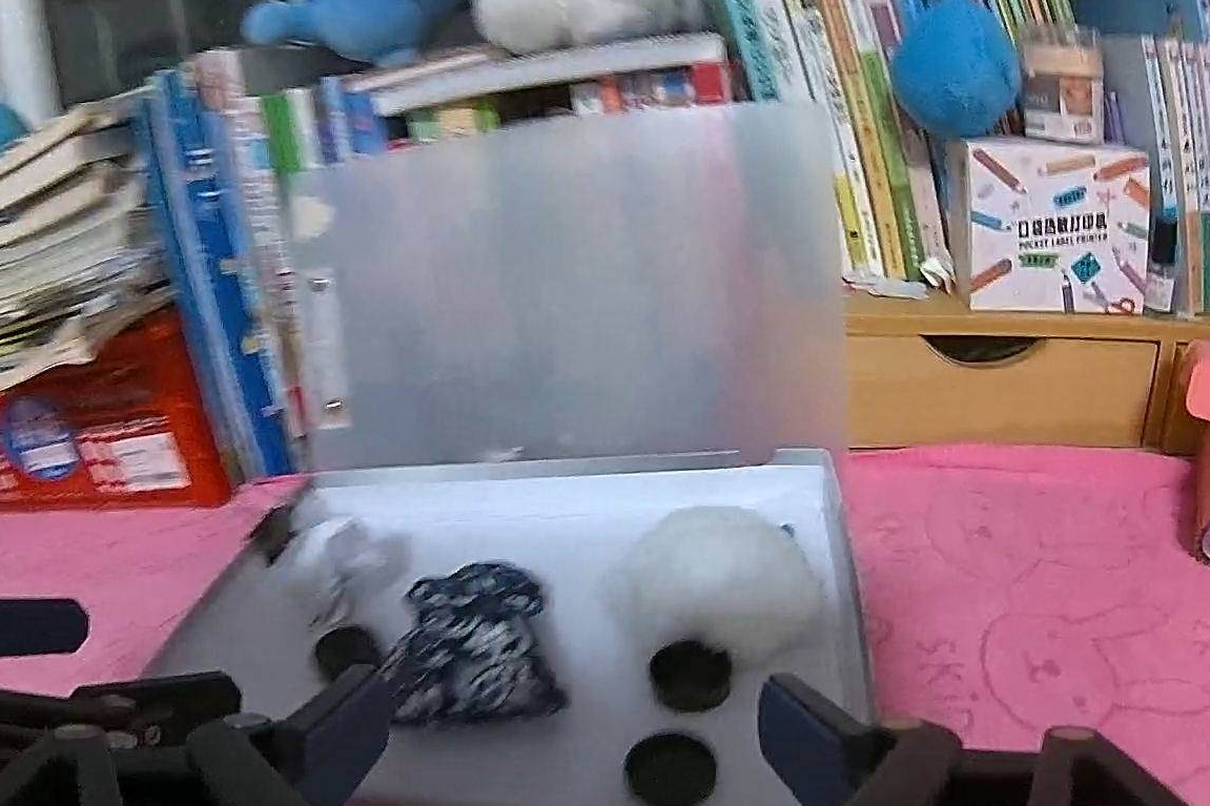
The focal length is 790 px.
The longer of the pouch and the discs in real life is the pouch.
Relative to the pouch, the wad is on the right in the image.
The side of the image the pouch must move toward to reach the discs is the right.
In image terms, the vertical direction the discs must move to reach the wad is up.
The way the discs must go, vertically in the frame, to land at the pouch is up.
